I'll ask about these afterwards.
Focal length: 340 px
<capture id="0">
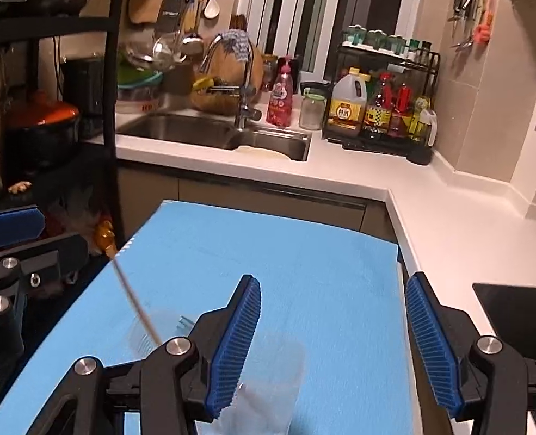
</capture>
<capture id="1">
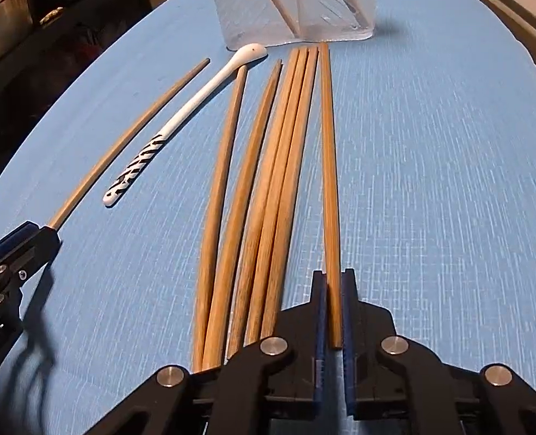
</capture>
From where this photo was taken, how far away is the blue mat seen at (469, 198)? 14.0 centimetres
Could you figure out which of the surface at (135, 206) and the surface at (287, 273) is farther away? the surface at (135, 206)
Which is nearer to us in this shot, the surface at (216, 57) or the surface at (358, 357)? the surface at (358, 357)
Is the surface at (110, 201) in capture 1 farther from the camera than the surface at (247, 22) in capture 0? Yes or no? no
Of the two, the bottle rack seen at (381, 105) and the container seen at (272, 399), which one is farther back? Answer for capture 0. the bottle rack
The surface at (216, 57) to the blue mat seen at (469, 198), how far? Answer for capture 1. 25.1 centimetres
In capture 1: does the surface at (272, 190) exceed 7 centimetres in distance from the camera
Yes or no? yes
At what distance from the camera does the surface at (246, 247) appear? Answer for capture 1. 14.5 centimetres
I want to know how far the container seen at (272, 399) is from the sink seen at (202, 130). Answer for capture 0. 116.3 centimetres
